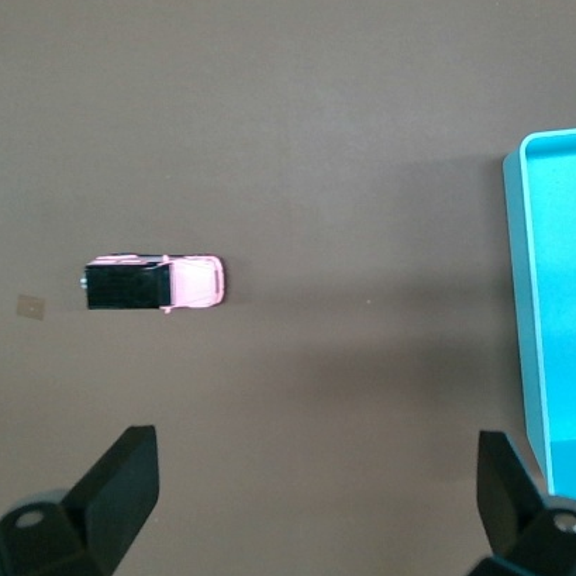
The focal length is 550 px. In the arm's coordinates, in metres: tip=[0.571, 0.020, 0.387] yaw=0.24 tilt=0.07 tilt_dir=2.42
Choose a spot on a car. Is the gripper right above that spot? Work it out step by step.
Car: at (121, 279)
Spot straight below the gripper: (359, 281)
Gap right in the picture ~ -0.197 m
Gap up in the picture ~ 0.016 m
Picture right, in the arm's axes = (cos(yaw), sin(yaw)) = (cos(0.24), sin(0.24)) = (0.971, 0.238)
Picture up, in the arm's axes = (-sin(yaw), cos(yaw)) = (-0.238, 0.971)
Move = gap right * picture right + gap up * picture up = -0.197 * (0.971, 0.238) + 0.016 * (-0.238, 0.971) = (-0.195, -0.031) m
Goal = tip + move = (0.571, 0.020) + (-0.195, -0.031) = (0.376, -0.011) m
Distance to move = sqrt((-0.195)**2 + (-0.031)**2) = 0.197 m
Lined up (within 0.02 m)? 0.197 >= 0.02, so no
